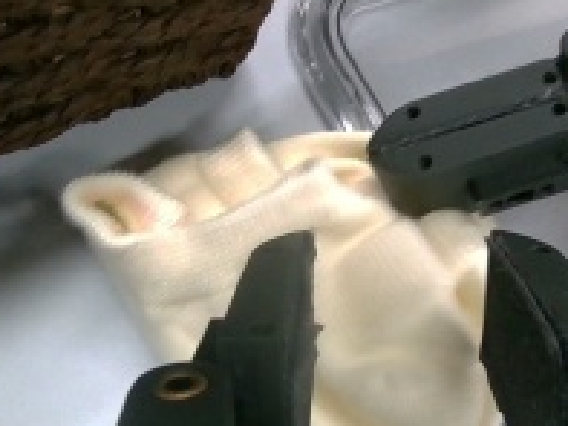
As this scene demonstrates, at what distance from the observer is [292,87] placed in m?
0.169

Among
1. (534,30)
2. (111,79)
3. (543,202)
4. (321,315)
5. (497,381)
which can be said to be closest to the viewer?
(497,381)

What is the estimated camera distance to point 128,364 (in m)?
0.132

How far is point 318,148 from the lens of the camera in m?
0.136

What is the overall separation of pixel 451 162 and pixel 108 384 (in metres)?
0.082

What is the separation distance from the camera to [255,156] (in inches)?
4.89

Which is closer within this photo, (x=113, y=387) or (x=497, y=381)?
(x=497, y=381)

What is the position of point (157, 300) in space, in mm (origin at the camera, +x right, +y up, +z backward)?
(-20, -15, -104)

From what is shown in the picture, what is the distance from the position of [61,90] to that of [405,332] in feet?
0.261

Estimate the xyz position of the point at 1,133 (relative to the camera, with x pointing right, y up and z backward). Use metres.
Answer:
(-0.054, 0.015, -0.126)

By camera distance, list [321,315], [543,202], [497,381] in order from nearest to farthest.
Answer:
1. [497,381]
2. [321,315]
3. [543,202]

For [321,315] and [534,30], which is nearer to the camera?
[321,315]

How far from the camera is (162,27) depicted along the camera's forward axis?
5.05 inches

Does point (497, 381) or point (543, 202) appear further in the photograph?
point (543, 202)

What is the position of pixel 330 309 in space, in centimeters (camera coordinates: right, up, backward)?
(0.8, -1.7, -10.9)

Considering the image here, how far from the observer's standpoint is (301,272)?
8.8cm

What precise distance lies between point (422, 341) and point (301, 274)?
0.028 meters

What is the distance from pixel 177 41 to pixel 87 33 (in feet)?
0.070

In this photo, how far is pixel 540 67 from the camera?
119 mm

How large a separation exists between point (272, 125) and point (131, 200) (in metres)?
0.065

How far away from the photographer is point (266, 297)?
8.1 cm

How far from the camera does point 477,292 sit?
0.331 feet

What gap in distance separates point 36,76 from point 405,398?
8.7 cm
